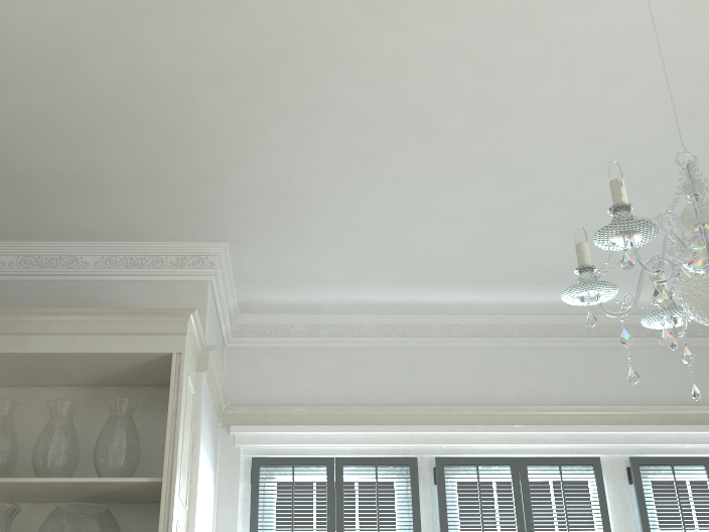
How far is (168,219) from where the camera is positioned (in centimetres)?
406

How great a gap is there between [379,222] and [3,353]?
1.73 m

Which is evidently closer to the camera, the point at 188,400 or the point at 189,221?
the point at 188,400

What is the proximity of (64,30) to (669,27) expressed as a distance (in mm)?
2040

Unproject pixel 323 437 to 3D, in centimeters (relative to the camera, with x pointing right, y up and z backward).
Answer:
(-16, -91, -471)

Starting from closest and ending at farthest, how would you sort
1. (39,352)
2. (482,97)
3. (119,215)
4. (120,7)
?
(120,7), (482,97), (39,352), (119,215)

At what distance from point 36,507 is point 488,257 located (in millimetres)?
2380

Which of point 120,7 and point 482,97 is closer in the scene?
point 120,7

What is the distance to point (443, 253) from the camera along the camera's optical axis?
4.40 meters

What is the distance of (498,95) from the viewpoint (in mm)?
3350

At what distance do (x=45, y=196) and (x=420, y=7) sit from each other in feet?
6.24

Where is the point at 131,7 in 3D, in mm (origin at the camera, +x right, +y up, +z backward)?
(-730, 845, -2902)

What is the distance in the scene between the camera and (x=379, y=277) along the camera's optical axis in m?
4.61

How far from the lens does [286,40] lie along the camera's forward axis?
10.0 ft

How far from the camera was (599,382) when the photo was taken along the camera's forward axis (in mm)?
4942

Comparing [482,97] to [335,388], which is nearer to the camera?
[482,97]

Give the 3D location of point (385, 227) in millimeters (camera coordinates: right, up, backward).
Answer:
(142, 181, -4170)

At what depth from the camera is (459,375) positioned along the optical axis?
4.92 m

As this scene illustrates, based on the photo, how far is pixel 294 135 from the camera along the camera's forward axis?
11.6 feet

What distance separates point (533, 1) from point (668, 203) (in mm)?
1495

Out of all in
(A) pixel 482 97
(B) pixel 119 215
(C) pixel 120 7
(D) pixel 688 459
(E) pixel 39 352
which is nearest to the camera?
(C) pixel 120 7

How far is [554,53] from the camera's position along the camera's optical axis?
3.16m

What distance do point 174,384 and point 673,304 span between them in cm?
208
